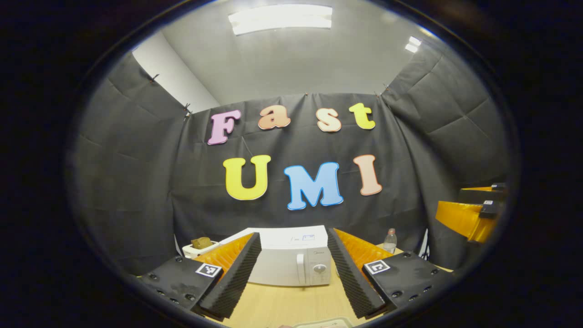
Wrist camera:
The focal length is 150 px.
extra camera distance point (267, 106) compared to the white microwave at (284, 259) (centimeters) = 74
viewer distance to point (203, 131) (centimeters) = 108
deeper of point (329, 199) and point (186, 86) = point (186, 86)
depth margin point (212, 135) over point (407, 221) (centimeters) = 34
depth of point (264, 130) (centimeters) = 106
